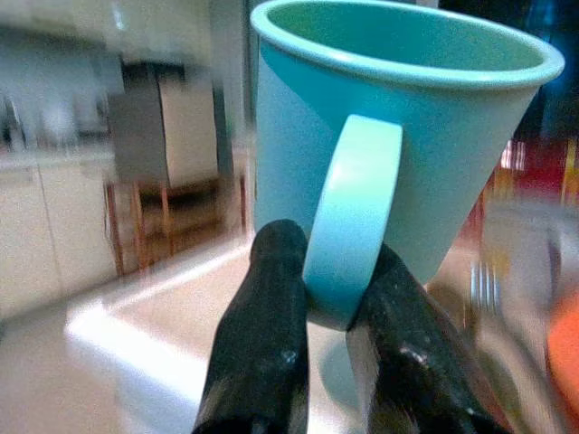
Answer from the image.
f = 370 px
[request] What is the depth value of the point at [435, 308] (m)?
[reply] 0.06
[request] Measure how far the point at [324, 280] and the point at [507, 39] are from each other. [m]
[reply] 0.11
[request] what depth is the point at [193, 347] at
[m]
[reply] 0.23
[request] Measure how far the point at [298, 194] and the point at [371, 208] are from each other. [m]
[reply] 0.05
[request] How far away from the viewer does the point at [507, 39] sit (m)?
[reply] 0.12
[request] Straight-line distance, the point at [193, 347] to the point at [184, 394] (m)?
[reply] 0.03
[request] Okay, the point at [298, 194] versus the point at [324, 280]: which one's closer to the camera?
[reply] point at [324, 280]
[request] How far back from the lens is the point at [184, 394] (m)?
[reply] 0.20
